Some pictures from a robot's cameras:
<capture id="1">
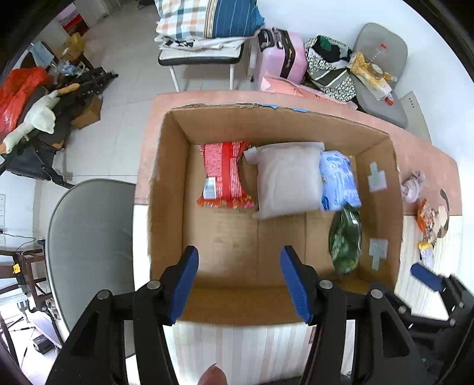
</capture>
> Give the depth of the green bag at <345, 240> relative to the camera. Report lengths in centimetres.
Depth: 23.8 cm.
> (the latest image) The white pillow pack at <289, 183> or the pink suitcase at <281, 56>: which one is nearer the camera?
The white pillow pack.
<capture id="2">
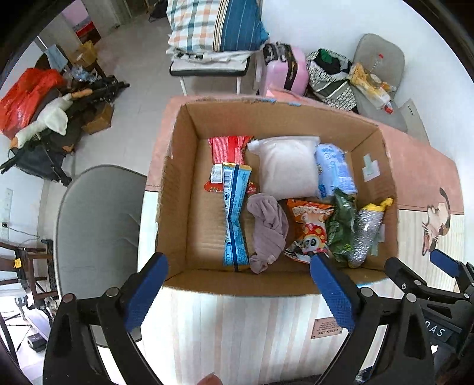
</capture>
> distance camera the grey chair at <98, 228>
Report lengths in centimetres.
25.0 cm from the camera.
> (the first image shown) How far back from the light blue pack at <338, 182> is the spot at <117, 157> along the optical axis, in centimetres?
Roughly 77.4 cm farther from the camera.
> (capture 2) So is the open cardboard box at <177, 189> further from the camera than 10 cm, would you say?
yes
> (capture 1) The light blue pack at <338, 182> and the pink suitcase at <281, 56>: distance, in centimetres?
approx 73.2 cm
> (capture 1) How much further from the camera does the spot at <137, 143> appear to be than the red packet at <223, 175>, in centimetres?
78.4 cm.
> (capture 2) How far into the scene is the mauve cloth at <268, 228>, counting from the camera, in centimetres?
It's about 25.9 cm away.
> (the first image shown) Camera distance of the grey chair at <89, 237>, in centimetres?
Somewhere near 22.5 cm.
